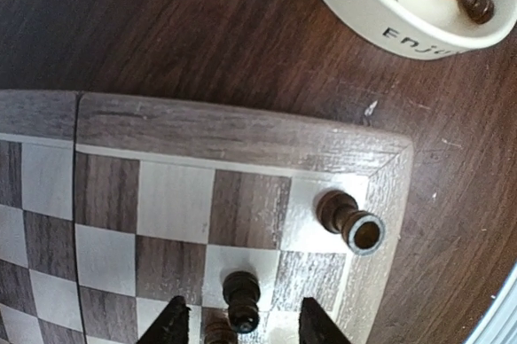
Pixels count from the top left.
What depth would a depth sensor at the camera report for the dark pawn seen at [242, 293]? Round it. 11 cm
